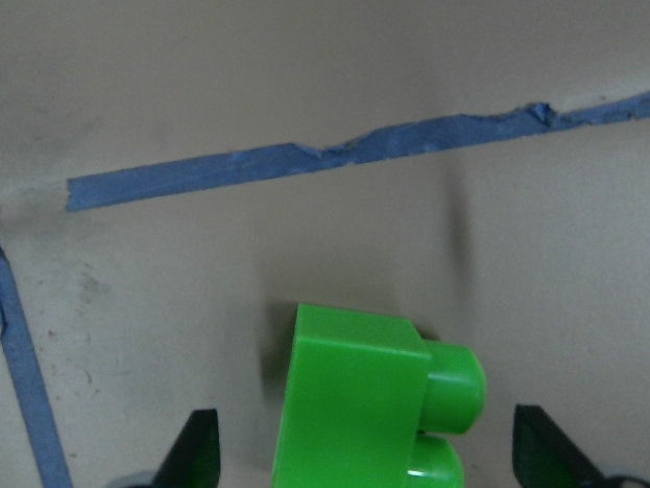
lens-to-point (279, 286) distance: 16.0 centimetres
3D distance between point (360, 137) and point (431, 100): 2.5 centimetres
point (381, 233) z-depth: 15.8 centimetres
point (360, 137) camera range: 15.2 centimetres
lens-to-point (53, 150) distance: 15.1 centimetres
